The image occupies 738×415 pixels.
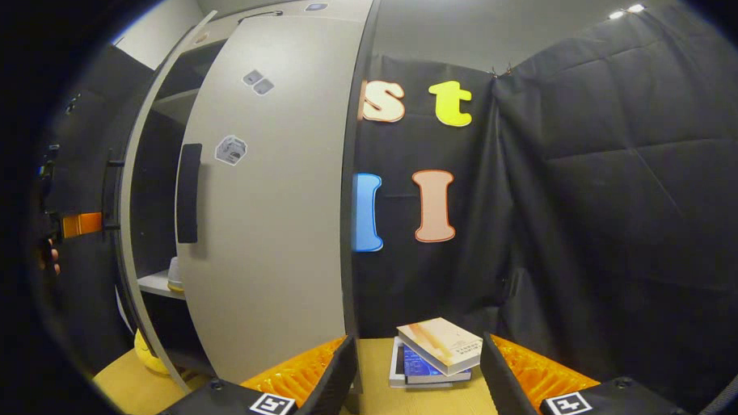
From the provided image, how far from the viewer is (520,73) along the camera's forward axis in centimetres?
80.4

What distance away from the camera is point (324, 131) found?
38.6 centimetres

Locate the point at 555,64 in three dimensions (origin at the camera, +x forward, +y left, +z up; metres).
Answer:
(0.591, -0.600, 0.603)

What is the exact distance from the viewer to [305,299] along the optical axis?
380mm

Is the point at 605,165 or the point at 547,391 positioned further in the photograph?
the point at 605,165

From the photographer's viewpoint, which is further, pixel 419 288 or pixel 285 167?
pixel 419 288

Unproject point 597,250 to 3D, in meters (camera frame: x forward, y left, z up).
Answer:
(0.463, -0.584, -0.114)

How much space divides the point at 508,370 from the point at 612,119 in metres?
0.724

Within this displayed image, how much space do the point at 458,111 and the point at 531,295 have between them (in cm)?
92.5

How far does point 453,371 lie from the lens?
1.610ft

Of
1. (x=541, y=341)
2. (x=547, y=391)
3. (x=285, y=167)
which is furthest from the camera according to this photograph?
(x=541, y=341)

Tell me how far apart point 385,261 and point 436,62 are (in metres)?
1.053

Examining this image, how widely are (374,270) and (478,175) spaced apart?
1.987 feet

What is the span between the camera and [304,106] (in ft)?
1.223

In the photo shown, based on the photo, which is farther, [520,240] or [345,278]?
[520,240]

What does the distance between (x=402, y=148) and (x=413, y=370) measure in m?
0.869

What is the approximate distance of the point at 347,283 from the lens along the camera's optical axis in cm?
39.3

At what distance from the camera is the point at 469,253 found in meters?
0.976

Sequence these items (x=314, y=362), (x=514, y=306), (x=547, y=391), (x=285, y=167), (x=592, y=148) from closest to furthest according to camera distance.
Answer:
1. (x=547, y=391)
2. (x=314, y=362)
3. (x=285, y=167)
4. (x=592, y=148)
5. (x=514, y=306)

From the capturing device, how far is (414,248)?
96.8cm

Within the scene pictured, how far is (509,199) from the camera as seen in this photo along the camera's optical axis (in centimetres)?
91.5

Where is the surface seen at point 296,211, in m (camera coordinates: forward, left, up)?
(0.377, 0.110, -0.006)

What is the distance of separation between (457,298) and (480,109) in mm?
961
